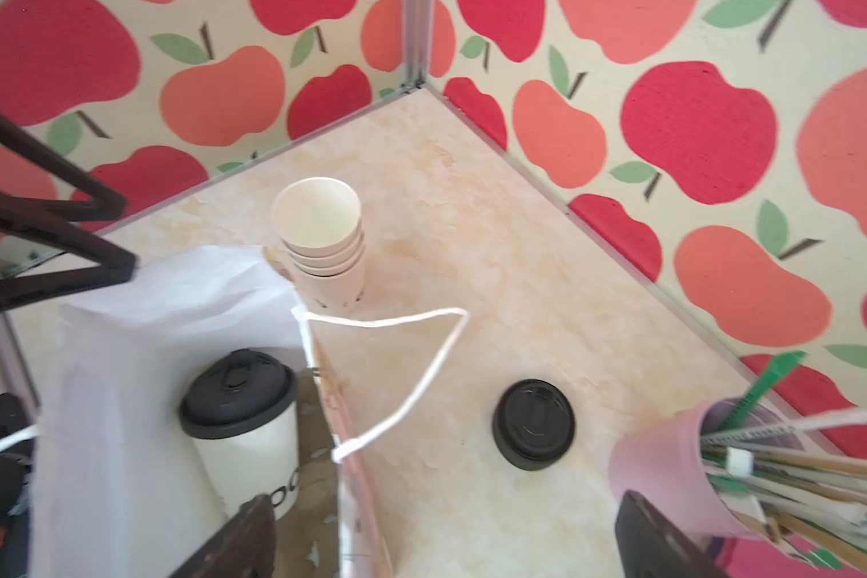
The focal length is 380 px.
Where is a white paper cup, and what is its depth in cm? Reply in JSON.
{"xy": [315, 207], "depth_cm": 41.7}
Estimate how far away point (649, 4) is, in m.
0.445
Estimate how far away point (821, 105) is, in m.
0.378
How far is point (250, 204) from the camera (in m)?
0.583
